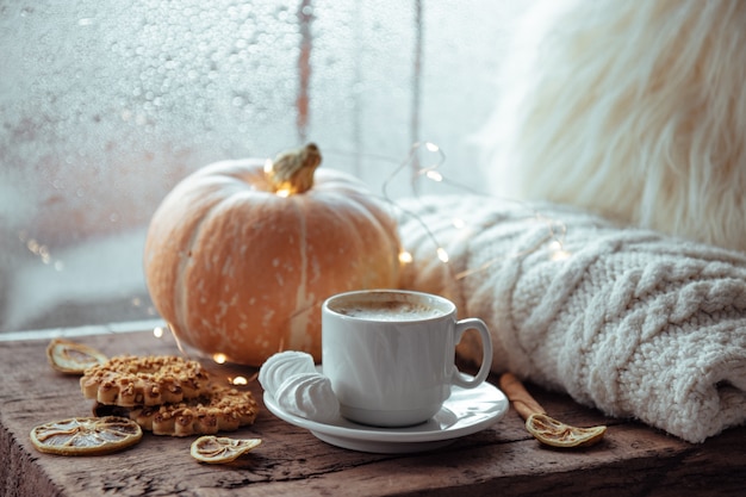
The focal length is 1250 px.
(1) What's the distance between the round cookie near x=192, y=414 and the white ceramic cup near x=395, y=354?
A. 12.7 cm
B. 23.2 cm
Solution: A
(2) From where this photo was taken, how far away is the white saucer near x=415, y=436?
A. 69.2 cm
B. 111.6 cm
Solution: A
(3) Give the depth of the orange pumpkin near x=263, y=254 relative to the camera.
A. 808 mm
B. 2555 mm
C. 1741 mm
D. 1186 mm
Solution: A
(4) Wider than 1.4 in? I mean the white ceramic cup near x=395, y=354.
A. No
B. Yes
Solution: B
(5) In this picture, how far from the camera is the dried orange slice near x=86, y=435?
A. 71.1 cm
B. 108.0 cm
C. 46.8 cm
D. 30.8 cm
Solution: A
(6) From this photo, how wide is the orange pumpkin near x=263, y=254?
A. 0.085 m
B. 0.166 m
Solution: B
